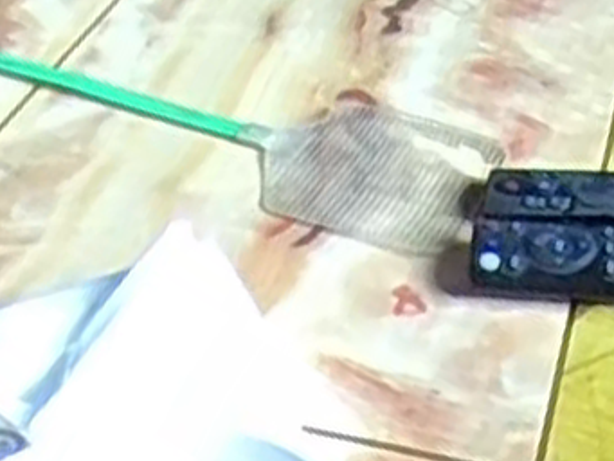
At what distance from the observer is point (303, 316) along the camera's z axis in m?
0.571

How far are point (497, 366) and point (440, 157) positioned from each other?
0.510ft

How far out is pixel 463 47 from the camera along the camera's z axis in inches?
29.09

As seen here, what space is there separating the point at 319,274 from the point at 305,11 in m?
0.247

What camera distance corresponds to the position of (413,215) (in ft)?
2.027

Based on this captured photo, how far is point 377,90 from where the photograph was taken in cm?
70.2

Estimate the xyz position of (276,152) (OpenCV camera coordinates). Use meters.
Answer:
(-0.016, -0.041, 0.659)

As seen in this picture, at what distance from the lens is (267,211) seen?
0.622 meters

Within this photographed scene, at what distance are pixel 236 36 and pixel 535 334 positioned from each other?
30.3cm

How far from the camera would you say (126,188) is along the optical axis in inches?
25.54

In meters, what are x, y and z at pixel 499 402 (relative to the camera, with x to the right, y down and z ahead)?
(0.079, 0.070, 0.520)

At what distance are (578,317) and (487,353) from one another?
0.158 feet

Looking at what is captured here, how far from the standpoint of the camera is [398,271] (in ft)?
1.921

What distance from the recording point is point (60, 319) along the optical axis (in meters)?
0.471

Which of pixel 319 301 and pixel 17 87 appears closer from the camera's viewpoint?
pixel 319 301

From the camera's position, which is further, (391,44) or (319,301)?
(391,44)

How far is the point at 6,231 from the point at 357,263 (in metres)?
0.170

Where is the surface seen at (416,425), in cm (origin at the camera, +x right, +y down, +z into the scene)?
(4.5, 7.8, 51.6)

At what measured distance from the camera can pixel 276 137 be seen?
0.667 metres

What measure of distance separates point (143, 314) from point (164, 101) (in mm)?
251
